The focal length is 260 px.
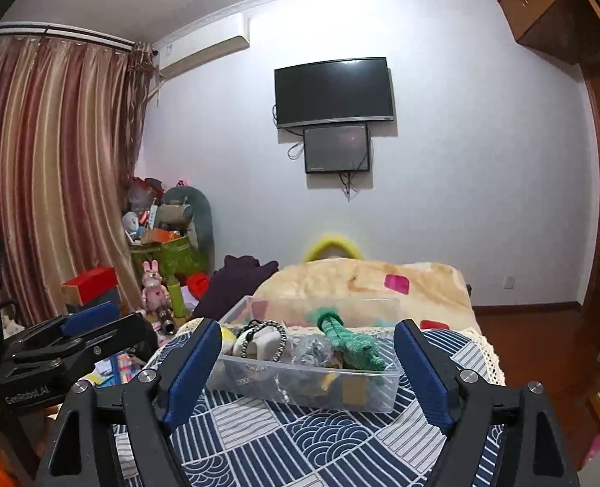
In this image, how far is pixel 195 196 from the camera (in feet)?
5.813

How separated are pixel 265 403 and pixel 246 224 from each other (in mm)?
1603

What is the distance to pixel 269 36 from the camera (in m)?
1.421

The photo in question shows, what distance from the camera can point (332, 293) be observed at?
772 mm

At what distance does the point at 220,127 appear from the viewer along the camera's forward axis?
5.535 ft

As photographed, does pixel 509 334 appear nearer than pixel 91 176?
Yes

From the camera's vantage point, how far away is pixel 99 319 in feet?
0.544

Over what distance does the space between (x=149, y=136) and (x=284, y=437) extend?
241.4 centimetres

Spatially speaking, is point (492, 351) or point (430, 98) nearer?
point (492, 351)

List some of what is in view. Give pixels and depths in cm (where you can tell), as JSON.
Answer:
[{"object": "clear plastic bin", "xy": [314, 388]}, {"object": "black-and-white braided cord", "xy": [283, 337]}, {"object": "green knitted sock", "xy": [349, 342], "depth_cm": 23.9}]

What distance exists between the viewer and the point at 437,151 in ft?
4.381

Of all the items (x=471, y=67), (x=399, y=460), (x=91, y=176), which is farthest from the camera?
(x=91, y=176)

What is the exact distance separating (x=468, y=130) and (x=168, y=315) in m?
1.904

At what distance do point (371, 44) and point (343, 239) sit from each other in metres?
1.339

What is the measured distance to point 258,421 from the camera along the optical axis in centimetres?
25.0

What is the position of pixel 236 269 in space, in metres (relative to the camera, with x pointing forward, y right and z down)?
(0.973, -0.242, 0.099)

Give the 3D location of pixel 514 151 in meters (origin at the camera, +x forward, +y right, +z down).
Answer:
(1.156, 1.359, -0.616)

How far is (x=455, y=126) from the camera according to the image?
125.6 cm
